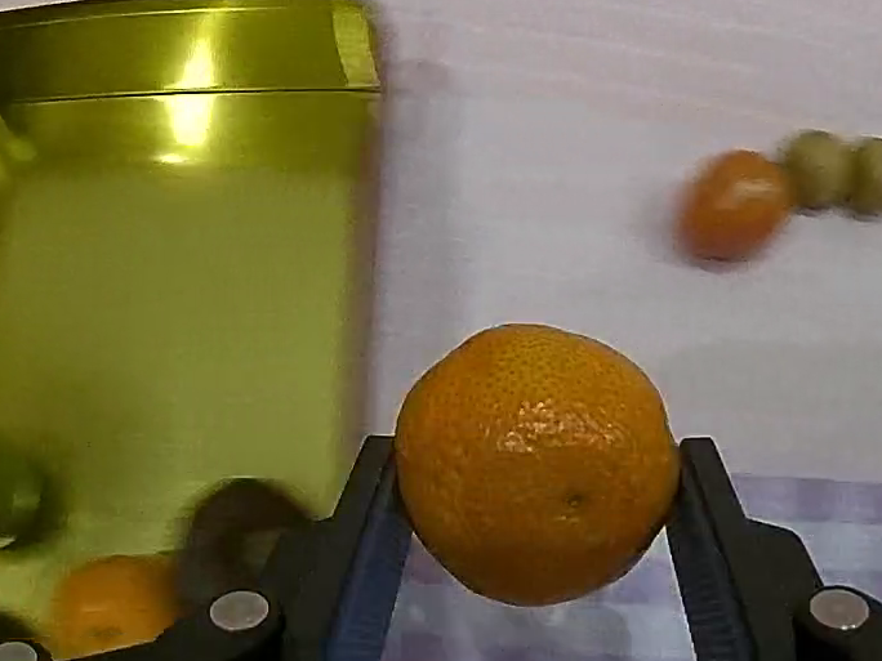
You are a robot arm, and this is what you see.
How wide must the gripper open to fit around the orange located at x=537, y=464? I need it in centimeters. 4.0 centimeters
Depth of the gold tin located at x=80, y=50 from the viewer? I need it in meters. 0.228 meters
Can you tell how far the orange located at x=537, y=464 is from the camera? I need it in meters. 0.099 meters
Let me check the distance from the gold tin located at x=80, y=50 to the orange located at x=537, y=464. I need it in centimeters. 22.2 centimeters
